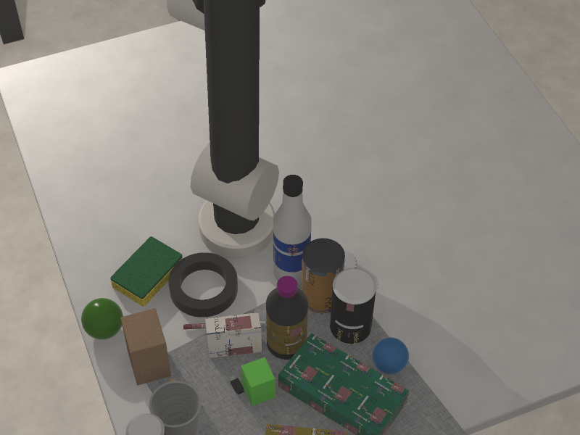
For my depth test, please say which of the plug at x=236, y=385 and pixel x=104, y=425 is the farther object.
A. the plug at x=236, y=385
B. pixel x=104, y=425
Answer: B
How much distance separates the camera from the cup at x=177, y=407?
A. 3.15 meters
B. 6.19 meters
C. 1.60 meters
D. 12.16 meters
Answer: C
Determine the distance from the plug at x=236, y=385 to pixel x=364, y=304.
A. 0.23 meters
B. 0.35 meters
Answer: A
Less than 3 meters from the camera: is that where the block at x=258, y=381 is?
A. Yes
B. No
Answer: A
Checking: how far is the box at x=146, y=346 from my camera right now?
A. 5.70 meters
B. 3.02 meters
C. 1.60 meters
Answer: C
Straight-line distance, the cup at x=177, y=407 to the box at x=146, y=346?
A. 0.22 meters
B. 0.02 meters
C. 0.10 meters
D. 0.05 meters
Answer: C
